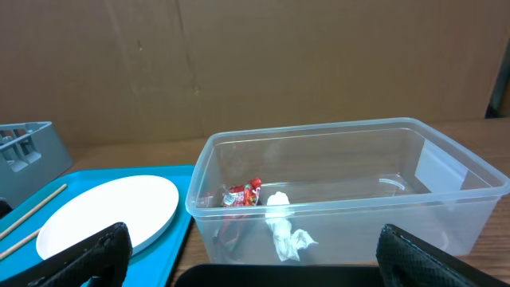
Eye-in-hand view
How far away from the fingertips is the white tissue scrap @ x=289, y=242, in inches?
Roughly 8.0 inches.
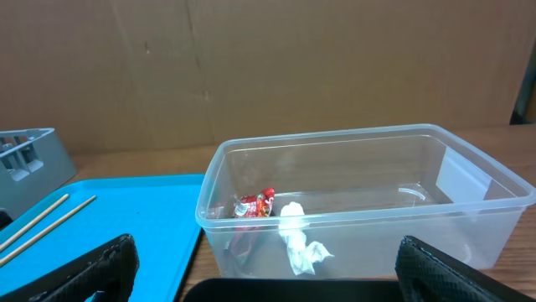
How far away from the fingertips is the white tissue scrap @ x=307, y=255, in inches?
Roughly 8.0 inches.
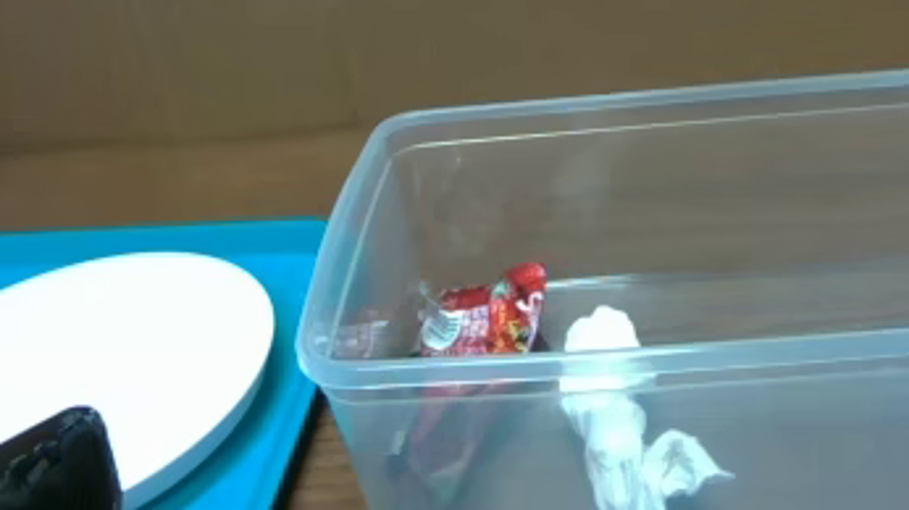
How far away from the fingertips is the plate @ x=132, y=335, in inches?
Roughly 15.2 inches.
